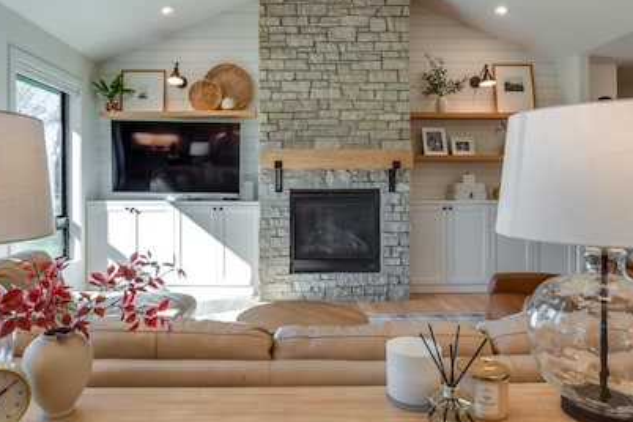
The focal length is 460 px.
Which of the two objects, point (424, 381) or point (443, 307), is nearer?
point (424, 381)

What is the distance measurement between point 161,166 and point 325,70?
2.05 meters

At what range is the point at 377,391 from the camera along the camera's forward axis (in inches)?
45.1

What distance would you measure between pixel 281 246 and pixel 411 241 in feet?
4.56

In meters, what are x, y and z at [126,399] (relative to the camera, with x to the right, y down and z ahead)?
(-0.44, 0.43, 1.06)

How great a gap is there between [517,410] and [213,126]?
443cm

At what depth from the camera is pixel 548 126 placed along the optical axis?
936mm

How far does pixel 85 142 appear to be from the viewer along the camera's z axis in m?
4.70

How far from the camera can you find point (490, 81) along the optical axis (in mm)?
5021

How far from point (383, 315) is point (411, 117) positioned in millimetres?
2115

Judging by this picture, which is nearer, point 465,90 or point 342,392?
point 342,392

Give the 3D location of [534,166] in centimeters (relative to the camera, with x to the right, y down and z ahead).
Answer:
(43, -9, 95)

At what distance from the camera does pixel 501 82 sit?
16.9 ft

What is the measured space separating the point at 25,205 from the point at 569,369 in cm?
123

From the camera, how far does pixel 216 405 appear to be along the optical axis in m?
1.05

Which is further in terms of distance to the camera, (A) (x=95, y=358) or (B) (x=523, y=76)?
(B) (x=523, y=76)

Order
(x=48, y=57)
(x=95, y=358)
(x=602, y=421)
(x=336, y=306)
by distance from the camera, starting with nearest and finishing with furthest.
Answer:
(x=602, y=421) → (x=95, y=358) → (x=336, y=306) → (x=48, y=57)

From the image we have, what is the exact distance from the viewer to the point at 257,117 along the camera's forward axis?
16.6ft

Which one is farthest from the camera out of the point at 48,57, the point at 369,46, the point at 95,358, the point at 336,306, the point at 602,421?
the point at 369,46

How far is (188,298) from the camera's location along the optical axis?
2941 millimetres

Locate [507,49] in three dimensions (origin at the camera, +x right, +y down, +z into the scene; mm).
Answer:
(2117, -1816, 5176)

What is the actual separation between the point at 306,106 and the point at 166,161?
1.67 meters

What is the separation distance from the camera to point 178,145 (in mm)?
4937
